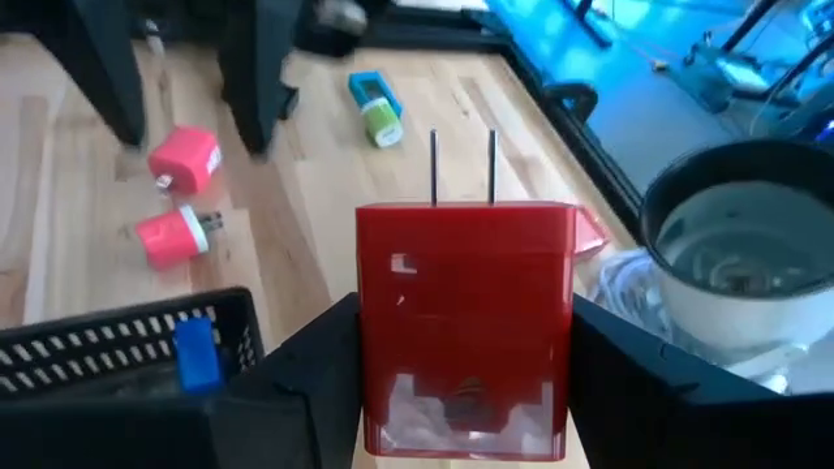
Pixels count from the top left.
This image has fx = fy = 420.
- If the red plug-in charger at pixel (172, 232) and the red plug adapter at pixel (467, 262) were slid sideways until both sat on one line of sight from the camera, which would block the view of the other, the red plug adapter or the red plug-in charger?
- The red plug adapter
- If the image were mirrored left-to-right, which side would the red plug adapter be on relative to the red plug-in charger, left or right?
- Left
- Does `assert z(the red plug adapter) >= z(the red plug-in charger)` pass, with z the distance along the camera's optical axis?
- No
- If I pad the canvas so the red plug-in charger ends up centred, which side needs no padding, right or left?
- Right
